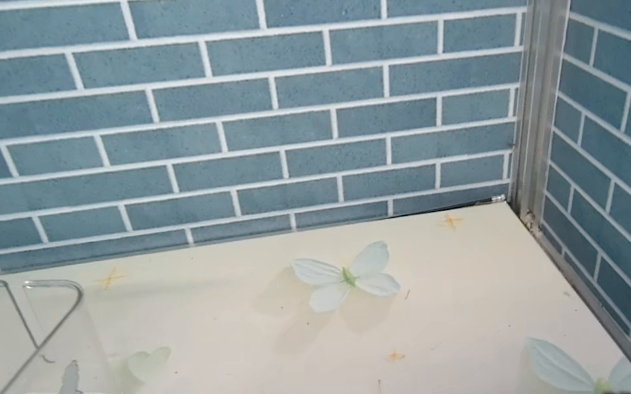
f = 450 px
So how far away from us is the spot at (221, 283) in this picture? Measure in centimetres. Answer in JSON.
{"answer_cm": 49}
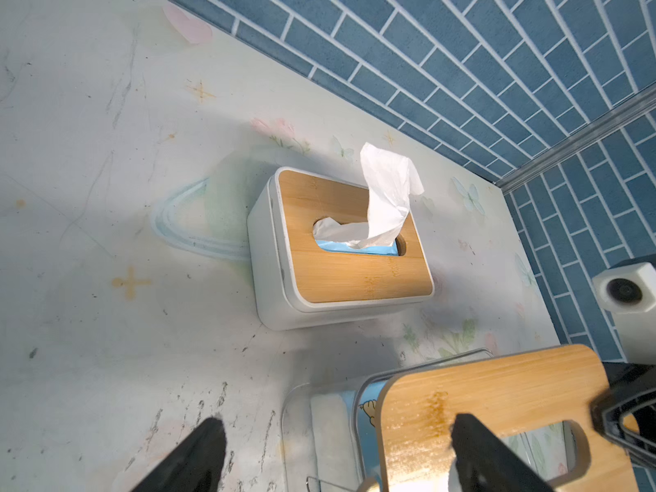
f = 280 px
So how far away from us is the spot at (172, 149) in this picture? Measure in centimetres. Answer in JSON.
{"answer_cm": 27}
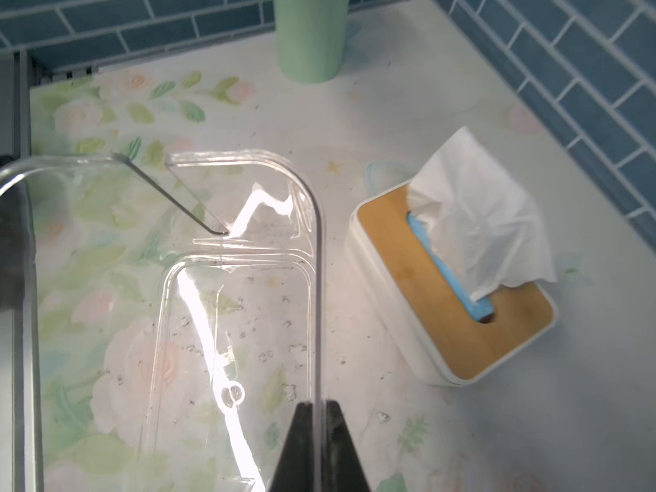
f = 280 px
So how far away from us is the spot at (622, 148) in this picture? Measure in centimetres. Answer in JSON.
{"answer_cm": 42}
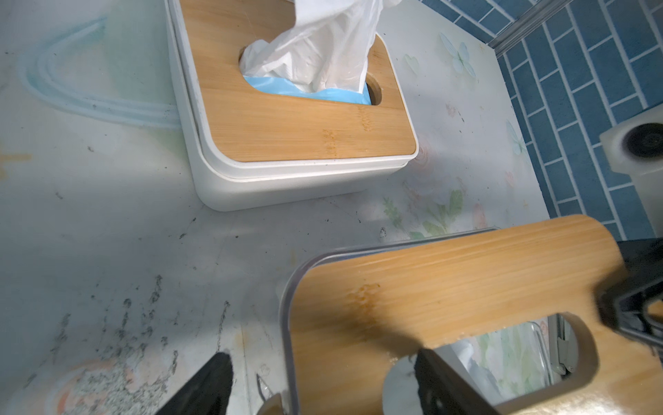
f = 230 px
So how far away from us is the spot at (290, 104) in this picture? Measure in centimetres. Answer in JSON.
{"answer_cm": 15}
